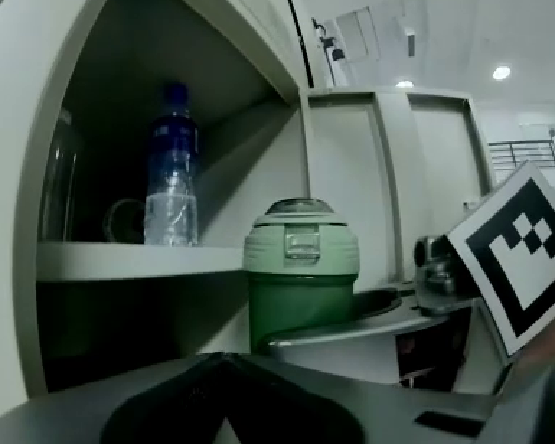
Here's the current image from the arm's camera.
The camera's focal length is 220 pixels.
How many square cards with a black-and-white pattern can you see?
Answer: Just one.
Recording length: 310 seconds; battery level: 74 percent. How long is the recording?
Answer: The recording is 310 seconds long.
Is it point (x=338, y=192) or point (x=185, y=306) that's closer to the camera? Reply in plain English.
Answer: Of point (x=338, y=192) and point (x=185, y=306), nearest the camera position is point (x=338, y=192).
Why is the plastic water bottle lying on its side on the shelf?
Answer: It isn't; it's standing upright.
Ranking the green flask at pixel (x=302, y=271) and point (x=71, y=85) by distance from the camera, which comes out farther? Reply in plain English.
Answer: Out of the green flask at pixel (x=302, y=271) and point (x=71, y=85), the one further from the camera is point (x=71, y=85).
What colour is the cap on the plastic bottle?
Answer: The bottle's cap is blue.
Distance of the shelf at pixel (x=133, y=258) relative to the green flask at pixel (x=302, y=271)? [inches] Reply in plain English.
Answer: Measured point to point, the green flask at pixel (x=302, y=271) and the shelf at pixel (x=133, y=258) are 4.0 inches apart.
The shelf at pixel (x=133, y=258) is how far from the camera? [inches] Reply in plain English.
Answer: In camera coordinates, the shelf at pixel (x=133, y=258) has a depth of 4.4 inches.
